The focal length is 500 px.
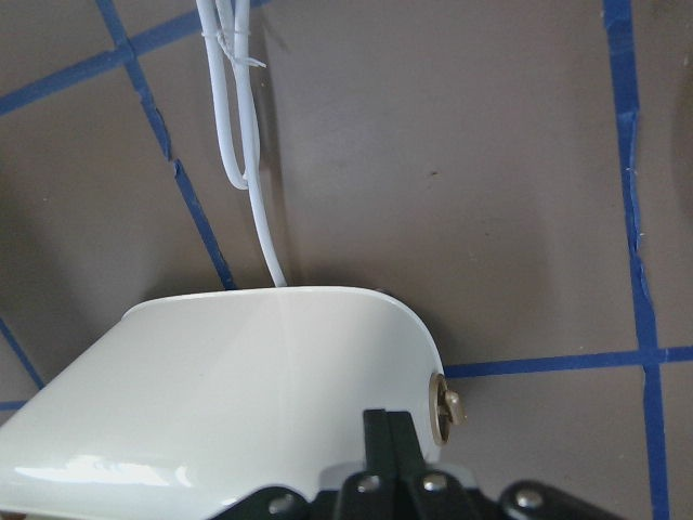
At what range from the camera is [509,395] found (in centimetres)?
31.6

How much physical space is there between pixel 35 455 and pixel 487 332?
9.41 inches

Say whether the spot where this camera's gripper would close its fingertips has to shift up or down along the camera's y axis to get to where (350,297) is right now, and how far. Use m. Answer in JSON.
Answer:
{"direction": "up", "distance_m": 0.038}

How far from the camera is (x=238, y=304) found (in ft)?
0.967

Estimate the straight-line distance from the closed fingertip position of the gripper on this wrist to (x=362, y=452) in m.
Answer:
0.038

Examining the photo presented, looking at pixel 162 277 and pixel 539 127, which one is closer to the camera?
pixel 539 127

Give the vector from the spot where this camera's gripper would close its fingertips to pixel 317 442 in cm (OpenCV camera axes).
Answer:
(-2.4, 1.1, 3.3)

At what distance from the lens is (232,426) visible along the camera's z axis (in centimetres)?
20.5

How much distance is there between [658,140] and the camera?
0.228 m

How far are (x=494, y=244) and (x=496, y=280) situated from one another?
2.2 cm

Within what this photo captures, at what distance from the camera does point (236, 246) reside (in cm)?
32.1

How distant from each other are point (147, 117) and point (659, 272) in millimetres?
296

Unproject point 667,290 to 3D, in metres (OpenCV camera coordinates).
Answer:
(0.163, 0.018, 0.259)

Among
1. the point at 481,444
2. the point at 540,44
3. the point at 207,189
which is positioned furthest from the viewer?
the point at 481,444

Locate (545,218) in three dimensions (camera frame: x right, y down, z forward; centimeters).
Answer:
(9.9, -2.0, 25.9)

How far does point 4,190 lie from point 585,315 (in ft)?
1.290

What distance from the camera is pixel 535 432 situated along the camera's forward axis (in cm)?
32.3

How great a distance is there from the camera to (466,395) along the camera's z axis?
0.325 meters

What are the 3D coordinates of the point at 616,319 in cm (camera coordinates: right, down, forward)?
(14.4, 3.4, 27.3)

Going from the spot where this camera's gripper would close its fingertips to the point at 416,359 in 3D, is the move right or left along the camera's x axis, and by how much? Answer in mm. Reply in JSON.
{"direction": "right", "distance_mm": 23}

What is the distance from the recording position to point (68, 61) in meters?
0.293

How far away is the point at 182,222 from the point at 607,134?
0.819ft

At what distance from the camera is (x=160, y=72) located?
0.280 m

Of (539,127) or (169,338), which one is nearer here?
(539,127)

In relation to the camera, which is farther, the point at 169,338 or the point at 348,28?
the point at 169,338

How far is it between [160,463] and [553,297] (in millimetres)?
212

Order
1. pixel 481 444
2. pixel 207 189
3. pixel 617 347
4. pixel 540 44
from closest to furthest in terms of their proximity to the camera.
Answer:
pixel 540 44
pixel 617 347
pixel 207 189
pixel 481 444
